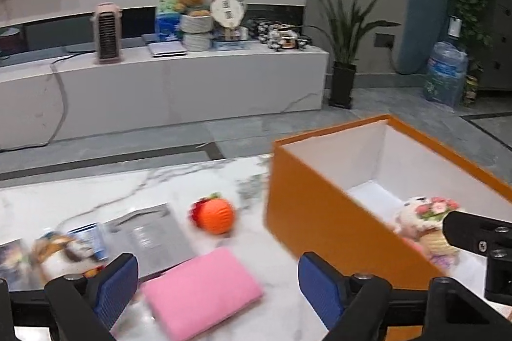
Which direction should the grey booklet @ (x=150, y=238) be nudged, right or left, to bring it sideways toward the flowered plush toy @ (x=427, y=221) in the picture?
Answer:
Right.
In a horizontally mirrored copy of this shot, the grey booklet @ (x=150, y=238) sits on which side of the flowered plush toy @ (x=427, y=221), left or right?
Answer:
Right.
